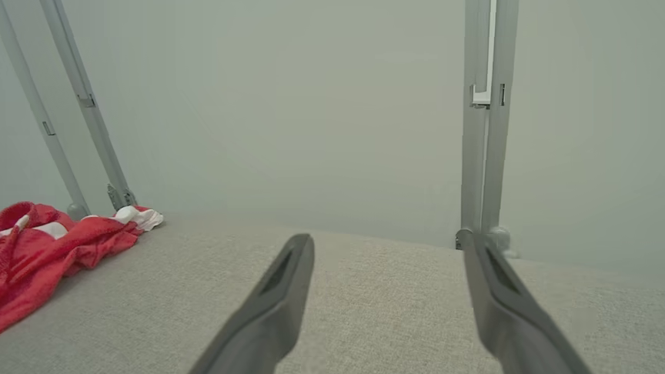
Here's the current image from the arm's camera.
In terms of depth, which comes first from the camera: the point at [51, 190] or the point at [387, 351]? The point at [387, 351].
What's the depth to the point at [224, 141]? I need it in centimetres. 92.1 cm.
Need depth of the point at [535, 115] from the camera. I need it in centimetres. 58.7 cm.
What distance is the point at [270, 162] from the camera at? I need it in centimetres. 87.9 cm.
Between the point at [644, 328] and the point at [98, 173], which is at greater depth? The point at [98, 173].
